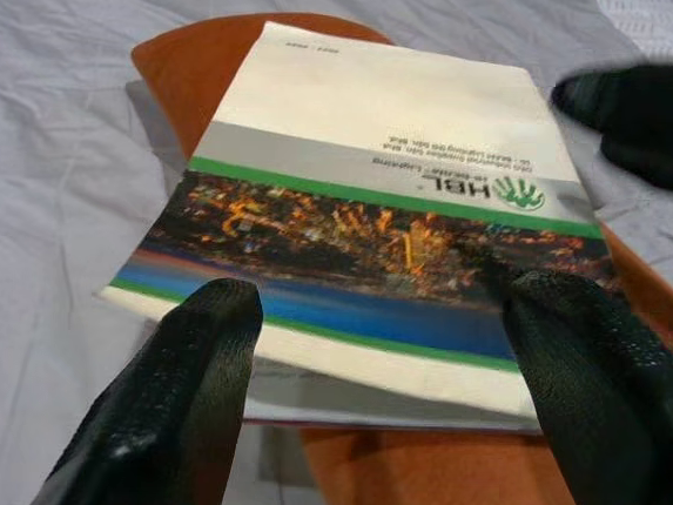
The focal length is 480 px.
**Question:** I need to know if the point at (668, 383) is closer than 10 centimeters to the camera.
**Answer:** yes

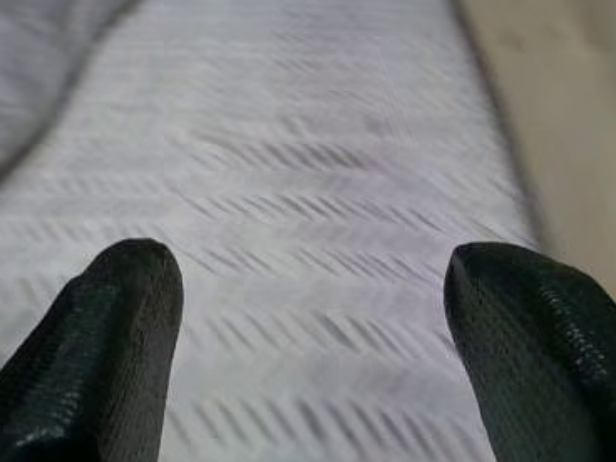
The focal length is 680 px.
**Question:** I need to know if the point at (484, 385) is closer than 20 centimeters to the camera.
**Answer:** yes

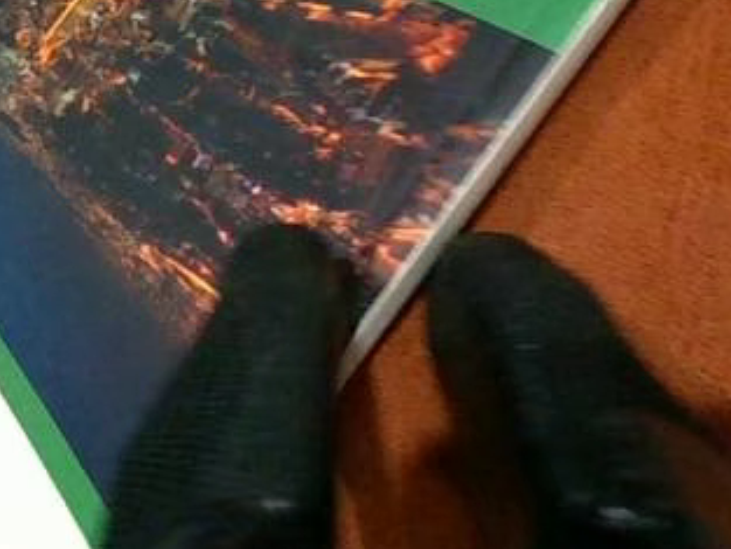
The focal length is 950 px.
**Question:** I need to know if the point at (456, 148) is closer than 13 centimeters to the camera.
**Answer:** yes

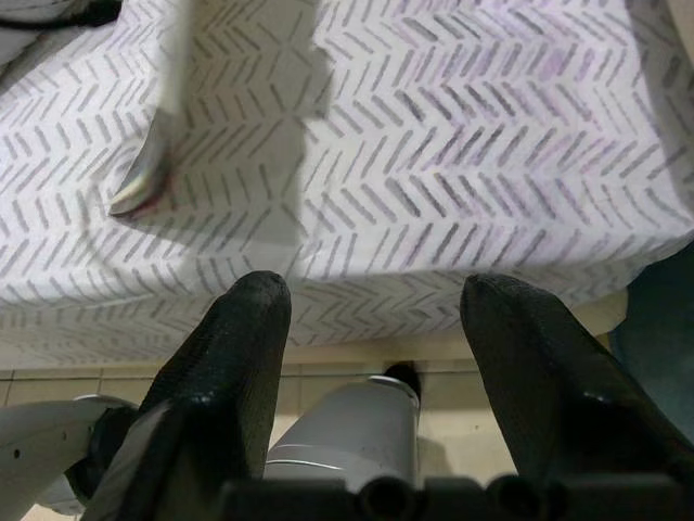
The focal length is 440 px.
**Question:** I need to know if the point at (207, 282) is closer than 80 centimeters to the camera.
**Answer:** yes

